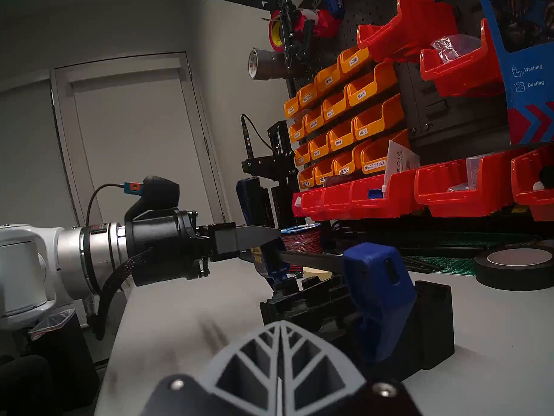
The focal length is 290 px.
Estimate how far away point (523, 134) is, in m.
0.243
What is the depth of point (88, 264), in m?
0.266
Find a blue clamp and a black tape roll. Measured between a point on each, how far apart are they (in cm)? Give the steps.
Blue clamp: pixel (381, 288), depth ≈ 14.0 cm
Black tape roll: pixel (506, 267), depth ≈ 30.8 cm
Offset across the image ≈ 21.4 cm
Depth offset = 30.8 − 14.0 = 16.8 cm
Distance = √(offset across the image² + depth offset²) = √(21.4² + 16.8²) = 27.2 cm
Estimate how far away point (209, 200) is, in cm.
245.3
